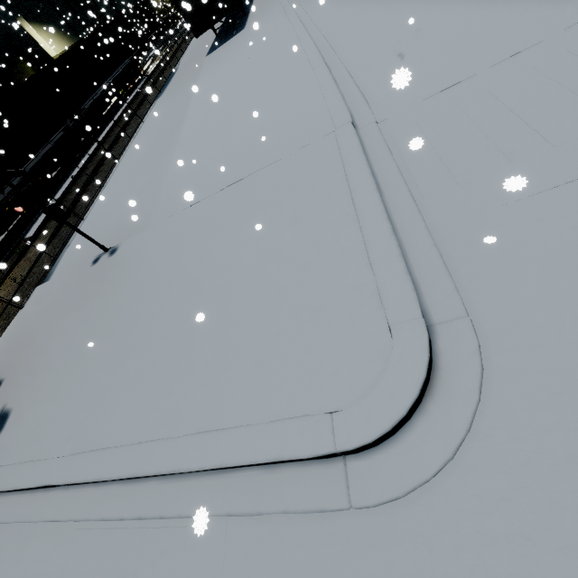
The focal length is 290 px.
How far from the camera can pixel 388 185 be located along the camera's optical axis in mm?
4289

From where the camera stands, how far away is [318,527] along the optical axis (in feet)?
8.36

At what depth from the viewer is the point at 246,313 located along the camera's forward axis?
4.00m

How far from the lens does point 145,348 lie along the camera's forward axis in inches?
184

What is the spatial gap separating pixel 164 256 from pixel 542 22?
309 inches

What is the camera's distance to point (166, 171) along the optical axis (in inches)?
408

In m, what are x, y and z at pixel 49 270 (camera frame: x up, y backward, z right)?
(0.60, -9.38, -7.78)

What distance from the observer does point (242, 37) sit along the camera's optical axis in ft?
48.8

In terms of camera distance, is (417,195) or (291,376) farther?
(417,195)

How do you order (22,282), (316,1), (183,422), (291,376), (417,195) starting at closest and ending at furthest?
(291,376) < (183,422) < (417,195) < (22,282) < (316,1)

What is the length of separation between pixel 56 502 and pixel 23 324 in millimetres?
5767

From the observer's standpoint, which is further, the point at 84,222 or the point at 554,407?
the point at 84,222

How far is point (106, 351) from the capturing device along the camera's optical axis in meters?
5.14

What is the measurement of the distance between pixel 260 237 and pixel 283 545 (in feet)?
12.7

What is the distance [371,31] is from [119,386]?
10550 millimetres

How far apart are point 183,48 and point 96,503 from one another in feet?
105

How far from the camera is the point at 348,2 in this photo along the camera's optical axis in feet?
34.3

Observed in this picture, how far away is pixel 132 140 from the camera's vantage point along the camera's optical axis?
14.8 m

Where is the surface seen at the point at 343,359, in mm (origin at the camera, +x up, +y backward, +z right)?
(-733, -2988, 565)

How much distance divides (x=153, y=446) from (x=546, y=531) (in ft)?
12.2

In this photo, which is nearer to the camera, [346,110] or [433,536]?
[433,536]

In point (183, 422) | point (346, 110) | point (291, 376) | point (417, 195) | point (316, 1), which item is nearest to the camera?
point (291, 376)

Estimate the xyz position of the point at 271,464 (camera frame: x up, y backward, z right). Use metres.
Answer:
(-1.79, -2.95, -0.18)
